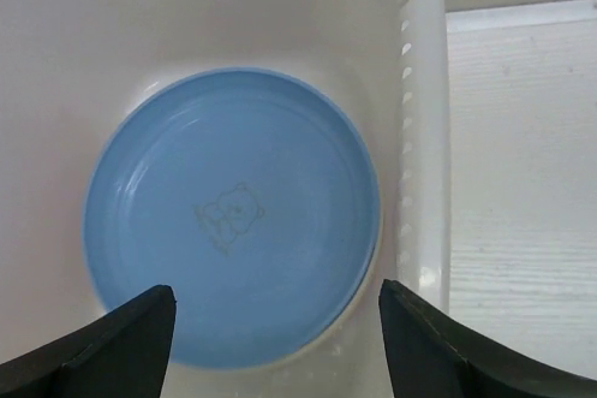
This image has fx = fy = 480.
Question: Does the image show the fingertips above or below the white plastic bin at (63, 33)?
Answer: below

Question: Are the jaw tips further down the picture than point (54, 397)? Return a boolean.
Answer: false

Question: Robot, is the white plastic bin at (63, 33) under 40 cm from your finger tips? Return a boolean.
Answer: true

